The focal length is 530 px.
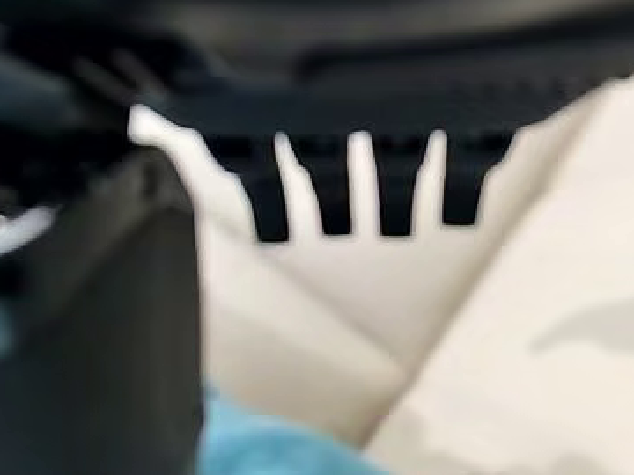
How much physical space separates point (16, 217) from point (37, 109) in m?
0.01

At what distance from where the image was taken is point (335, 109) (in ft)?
0.23

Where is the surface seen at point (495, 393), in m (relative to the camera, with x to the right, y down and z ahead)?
(0.124, 0.108, 0.355)

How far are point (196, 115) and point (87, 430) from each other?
0.04 m

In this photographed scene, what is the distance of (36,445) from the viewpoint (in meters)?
0.07

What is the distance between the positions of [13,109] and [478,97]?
55mm

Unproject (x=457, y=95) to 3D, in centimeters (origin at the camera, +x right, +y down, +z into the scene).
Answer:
(1.8, -1.8, 6.6)

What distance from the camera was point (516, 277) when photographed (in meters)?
0.41

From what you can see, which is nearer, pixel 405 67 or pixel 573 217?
pixel 405 67

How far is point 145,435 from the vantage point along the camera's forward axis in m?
0.09

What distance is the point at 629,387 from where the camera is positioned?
0.27 metres

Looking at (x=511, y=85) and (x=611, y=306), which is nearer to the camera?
(x=511, y=85)

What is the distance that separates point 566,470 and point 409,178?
24.8 cm

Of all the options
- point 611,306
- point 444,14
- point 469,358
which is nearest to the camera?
point 444,14

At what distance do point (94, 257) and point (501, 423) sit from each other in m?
0.33

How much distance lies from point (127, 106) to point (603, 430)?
29.1 cm

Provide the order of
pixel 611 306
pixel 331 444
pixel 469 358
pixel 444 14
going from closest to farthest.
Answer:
pixel 444 14, pixel 331 444, pixel 611 306, pixel 469 358

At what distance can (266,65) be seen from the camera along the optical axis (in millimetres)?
62

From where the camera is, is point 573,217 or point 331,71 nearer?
point 331,71

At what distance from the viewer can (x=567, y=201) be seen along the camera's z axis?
16.28 inches

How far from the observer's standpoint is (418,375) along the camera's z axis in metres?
0.41

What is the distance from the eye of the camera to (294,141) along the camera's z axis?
87 millimetres

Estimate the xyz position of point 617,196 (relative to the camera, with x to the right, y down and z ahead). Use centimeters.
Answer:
(22.1, -3.1, 36.7)
